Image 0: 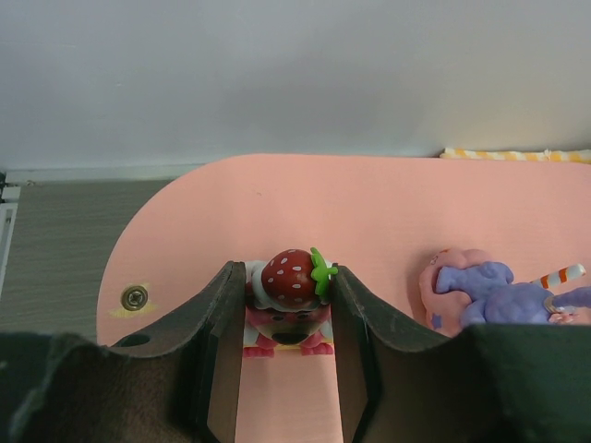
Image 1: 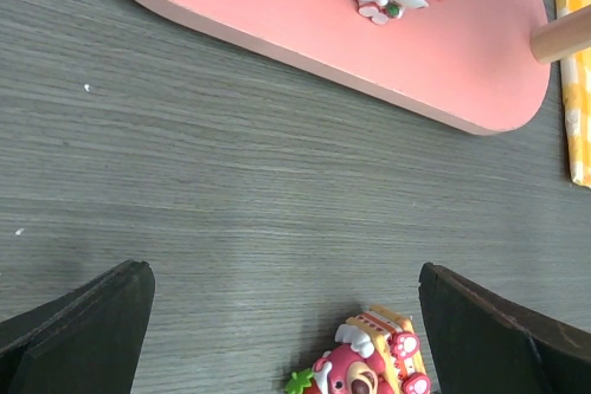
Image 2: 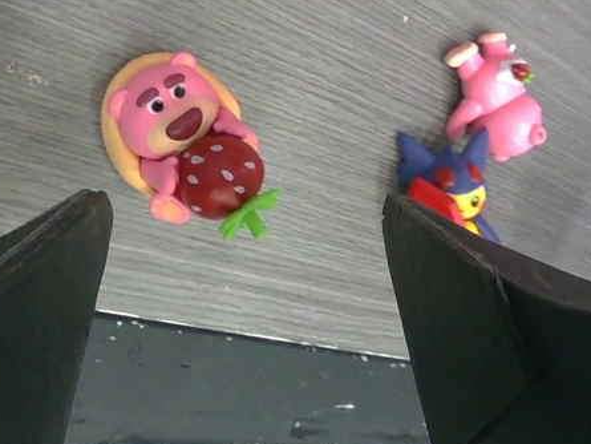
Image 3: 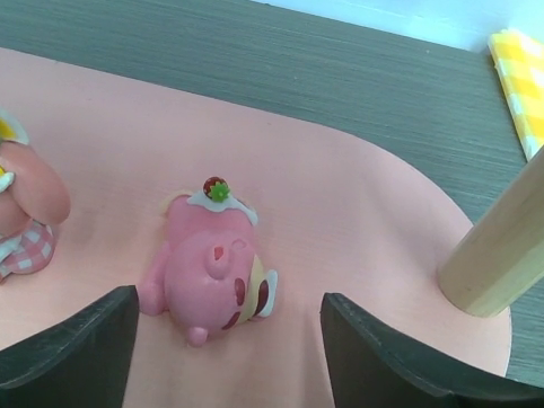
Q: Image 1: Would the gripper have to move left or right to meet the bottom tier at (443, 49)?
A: To grasp the bottom tier at (443, 49), the jaws have to slide right.
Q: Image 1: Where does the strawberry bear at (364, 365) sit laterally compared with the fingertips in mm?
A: The lateral move that lines the hand up with the strawberry bear at (364, 365) is 40 millimeters to the right.
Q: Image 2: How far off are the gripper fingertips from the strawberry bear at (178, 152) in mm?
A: The Euclidean distance from the gripper fingertips to the strawberry bear at (178, 152) is 43 millimeters.
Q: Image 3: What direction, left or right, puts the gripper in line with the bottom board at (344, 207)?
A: To center on the bottom board at (344, 207), the arm must translate right.
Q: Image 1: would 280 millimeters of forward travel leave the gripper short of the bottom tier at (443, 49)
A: no
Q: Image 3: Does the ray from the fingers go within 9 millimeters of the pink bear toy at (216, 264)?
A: no
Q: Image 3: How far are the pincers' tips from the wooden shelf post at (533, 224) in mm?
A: The distance from the fingertips to the wooden shelf post at (533, 224) is 104 millimeters.
